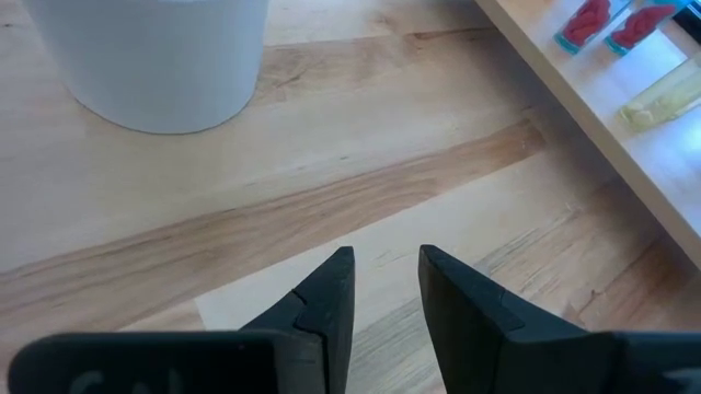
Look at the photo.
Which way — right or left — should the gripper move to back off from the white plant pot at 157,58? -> right
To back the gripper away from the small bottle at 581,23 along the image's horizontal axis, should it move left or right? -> left
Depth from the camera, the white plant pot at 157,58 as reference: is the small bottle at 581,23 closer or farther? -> farther
